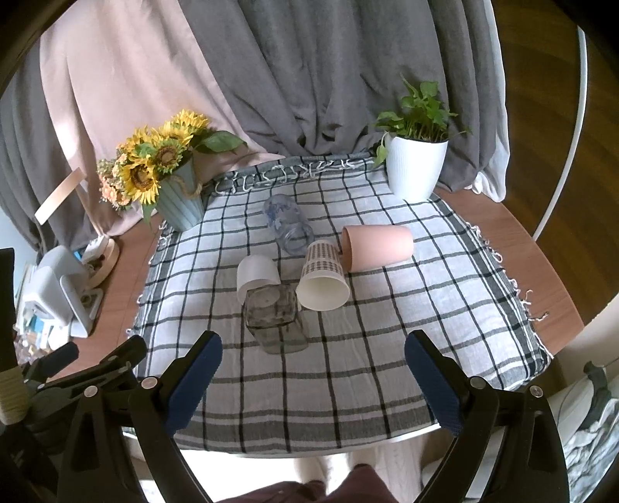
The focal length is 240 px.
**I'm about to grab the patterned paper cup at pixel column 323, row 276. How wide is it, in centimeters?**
Around 6.3 centimeters.

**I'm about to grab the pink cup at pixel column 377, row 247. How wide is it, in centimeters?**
Around 6.8 centimeters.

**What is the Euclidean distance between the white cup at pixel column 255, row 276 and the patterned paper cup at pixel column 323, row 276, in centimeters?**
Around 9.5 centimeters.

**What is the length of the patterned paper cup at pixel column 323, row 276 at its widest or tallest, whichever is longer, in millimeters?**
Around 104 millimeters.

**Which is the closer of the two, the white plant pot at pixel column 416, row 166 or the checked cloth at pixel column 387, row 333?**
The checked cloth.

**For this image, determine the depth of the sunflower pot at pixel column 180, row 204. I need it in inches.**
Around 18.6 inches.

